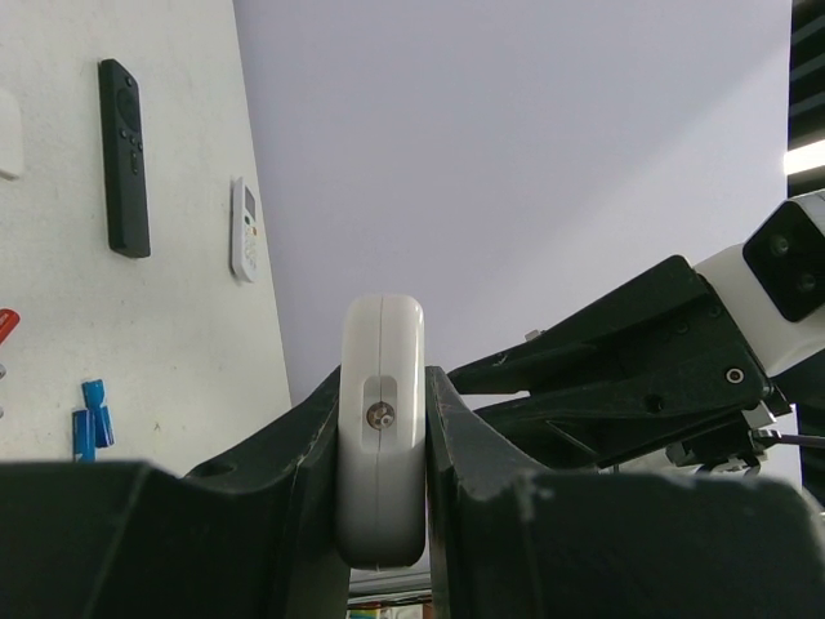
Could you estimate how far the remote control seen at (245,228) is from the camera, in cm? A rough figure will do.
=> 64 cm
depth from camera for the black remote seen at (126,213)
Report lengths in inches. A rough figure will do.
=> 15 in
